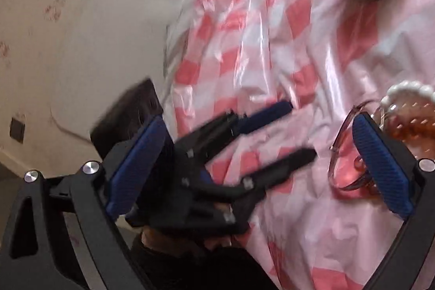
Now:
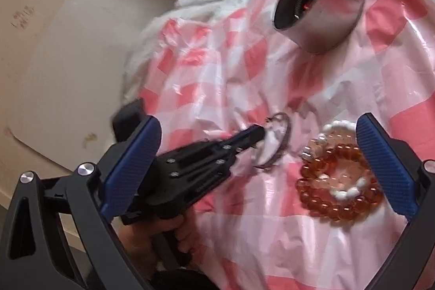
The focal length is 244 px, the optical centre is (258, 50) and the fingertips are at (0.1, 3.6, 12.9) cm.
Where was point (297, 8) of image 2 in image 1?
out of view
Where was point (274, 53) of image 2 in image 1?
[319, 6]
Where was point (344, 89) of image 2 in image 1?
[404, 43]
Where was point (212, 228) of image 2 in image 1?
[260, 205]
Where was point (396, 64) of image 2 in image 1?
out of view
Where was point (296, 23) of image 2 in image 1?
out of view
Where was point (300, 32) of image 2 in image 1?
out of view
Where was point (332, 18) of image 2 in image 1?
out of view
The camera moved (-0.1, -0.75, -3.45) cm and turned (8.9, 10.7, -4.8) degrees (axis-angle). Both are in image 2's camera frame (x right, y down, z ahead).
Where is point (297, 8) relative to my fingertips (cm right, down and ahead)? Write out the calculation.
Match in image 1: out of view, so can't triangulate
Estimated depth ≈ 28.5 cm
Right of the camera ≈ 4.6 cm
Down from the camera ≈ -5.1 cm
Offset = (right, down, depth) − fingertips = (4.6, -5.1, 28.5) − (0.1, 3.6, 12.9) = (4.5, -8.7, 15.6) cm
Is that point where the fingertips would close? no
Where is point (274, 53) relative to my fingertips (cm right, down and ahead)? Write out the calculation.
Match in image 1: (319, 6)
Lens distortion: small
With the camera's turn undone = (319, 6) rotated by (-8.9, -10.7, 4.8) degrees = (273, 48)
Disparity in y = 48 − 53 = -5 px, too small to triangulate
Estimated depth ≈ 33.3 cm
Right of the camera = (x − centre x) × depth / focal length = (274 − 258) × 33.3 / 244 = 2.2 cm
Down from the camera = (y − centre y) × depth / focal length = (53 − 50) × 33.3 / 244 = 0.4 cm
Offset = (right, down, depth) − fingertips = (2.2, 0.4, 33.3) − (0.1, 3.6, 12.9) = (2.1, -3.2, 20.4) cm
Is that point where the fingertips would close? no
